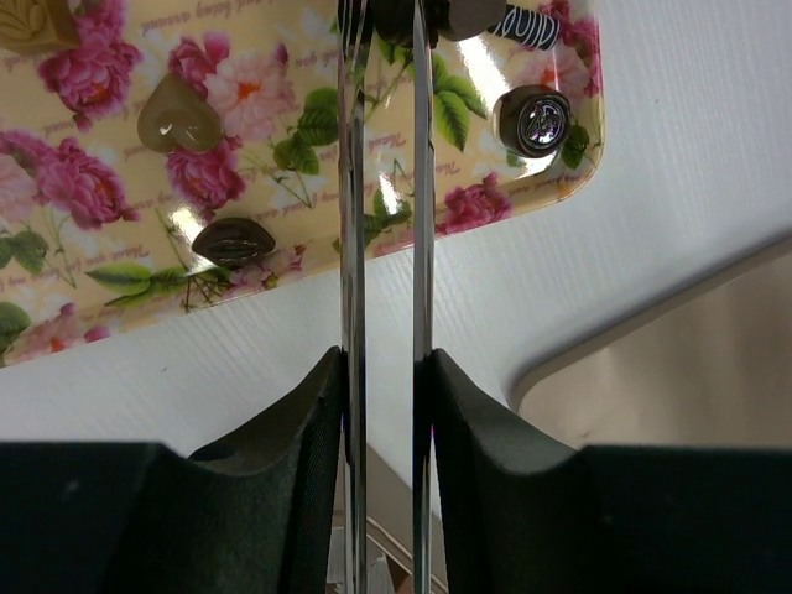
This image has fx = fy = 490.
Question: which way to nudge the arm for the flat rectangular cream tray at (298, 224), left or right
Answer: left

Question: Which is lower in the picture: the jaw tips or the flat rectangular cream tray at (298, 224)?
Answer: the jaw tips

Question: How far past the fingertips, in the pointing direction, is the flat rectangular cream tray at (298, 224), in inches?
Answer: 2.9

